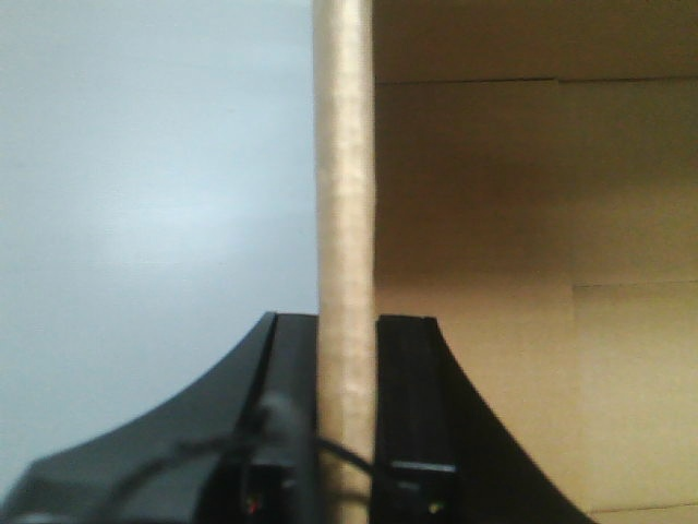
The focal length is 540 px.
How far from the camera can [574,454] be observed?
0.995ft

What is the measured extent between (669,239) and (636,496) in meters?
0.152

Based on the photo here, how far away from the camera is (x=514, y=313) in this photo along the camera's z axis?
313 millimetres

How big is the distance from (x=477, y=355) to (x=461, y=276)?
45mm

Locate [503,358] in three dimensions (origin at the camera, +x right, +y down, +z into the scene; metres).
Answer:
(0.095, 0.069, 0.308)

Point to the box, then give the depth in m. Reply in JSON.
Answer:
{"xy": [346, 218], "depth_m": 0.087}

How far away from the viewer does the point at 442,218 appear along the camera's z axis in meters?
0.326

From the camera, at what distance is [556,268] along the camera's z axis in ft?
1.055

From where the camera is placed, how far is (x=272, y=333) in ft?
0.348

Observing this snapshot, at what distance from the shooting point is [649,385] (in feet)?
1.042

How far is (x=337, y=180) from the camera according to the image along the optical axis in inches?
3.46

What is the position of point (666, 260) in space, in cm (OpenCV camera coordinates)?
(20.2, 1.4, 33.4)

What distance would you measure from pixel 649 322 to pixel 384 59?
0.219m

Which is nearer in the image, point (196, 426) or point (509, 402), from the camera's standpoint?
point (196, 426)

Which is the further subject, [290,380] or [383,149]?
[383,149]

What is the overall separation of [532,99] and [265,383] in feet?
0.964

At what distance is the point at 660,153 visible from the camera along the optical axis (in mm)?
347
